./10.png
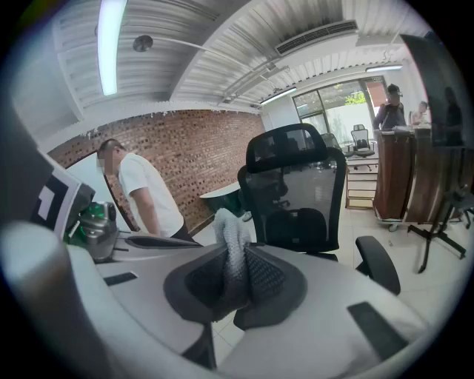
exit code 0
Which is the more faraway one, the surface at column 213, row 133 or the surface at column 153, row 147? The surface at column 213, row 133.
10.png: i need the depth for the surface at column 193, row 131 198 cm.
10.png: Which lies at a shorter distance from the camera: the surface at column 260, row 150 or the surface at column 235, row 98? The surface at column 260, row 150.
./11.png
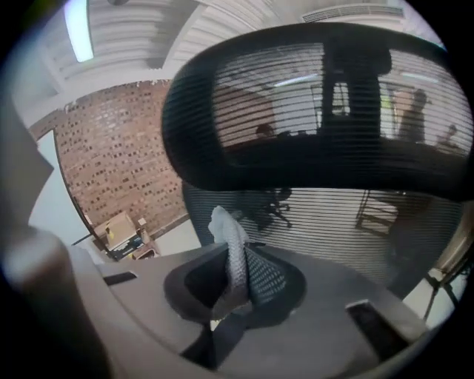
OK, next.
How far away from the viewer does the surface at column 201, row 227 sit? 19 cm.
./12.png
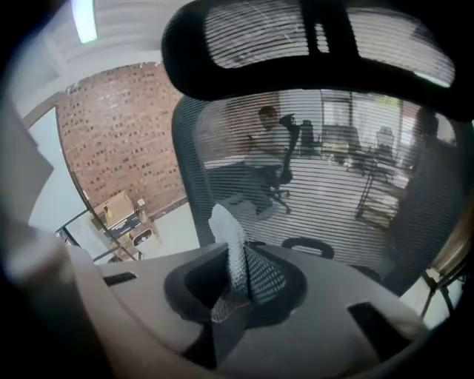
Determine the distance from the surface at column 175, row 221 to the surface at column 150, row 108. 163 cm.
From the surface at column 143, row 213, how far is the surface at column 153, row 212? 25 cm.
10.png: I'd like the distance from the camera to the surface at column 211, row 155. 229 cm.
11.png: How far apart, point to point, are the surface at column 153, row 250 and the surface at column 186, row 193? 144 cm.
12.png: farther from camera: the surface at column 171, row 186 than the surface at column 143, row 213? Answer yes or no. Yes.
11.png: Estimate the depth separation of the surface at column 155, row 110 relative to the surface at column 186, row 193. 99 cm.
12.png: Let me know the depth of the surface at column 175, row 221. 146 cm.
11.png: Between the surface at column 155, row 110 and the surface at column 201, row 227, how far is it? 189 cm.
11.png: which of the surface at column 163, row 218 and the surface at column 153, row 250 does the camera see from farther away The surface at column 163, row 218.
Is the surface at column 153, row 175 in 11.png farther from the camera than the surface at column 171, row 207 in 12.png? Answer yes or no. No.
